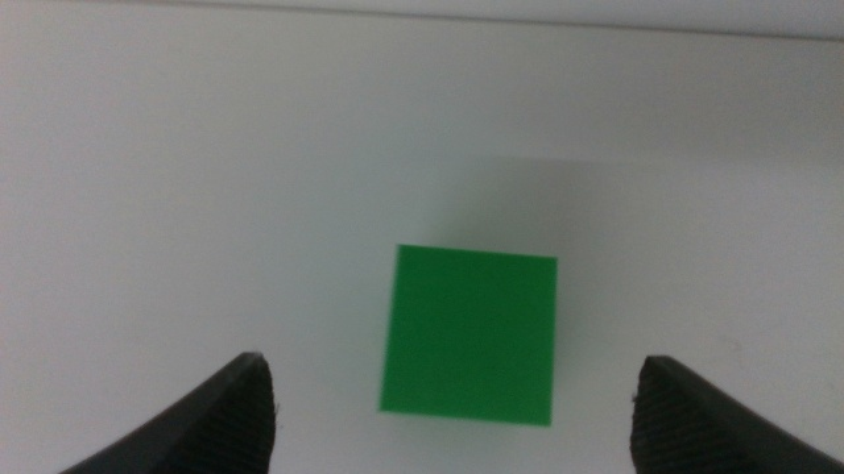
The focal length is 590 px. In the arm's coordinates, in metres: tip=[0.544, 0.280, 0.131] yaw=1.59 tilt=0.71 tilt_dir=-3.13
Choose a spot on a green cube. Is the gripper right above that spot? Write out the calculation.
Green cube: at (471, 335)
Where the gripper would land: (442, 420)
Offset right in the picture ~ 0.008 m
Offset up in the picture ~ 0.024 m
Picture right, in the arm's axes = (cos(yaw), sin(yaw)) = (cos(1.59), sin(1.59)) = (-0.019, 1.000)
Picture up, in the arm's axes = (-sin(yaw), cos(yaw)) = (-1.000, -0.019)
Move = offset right * picture right + offset up * picture up = 0.008 * (-0.019, 1.000) + 0.024 * (-1.000, -0.019) = (-0.024, 0.008) m
Goal = tip + move = (0.544, 0.280) + (-0.024, 0.008) = (0.520, 0.288) m
Distance to move = sqrt((-0.024)**2 + 0.008**2) = 0.025 m
Lined up (within 0.02 m)? 0.025 >= 0.02, so no
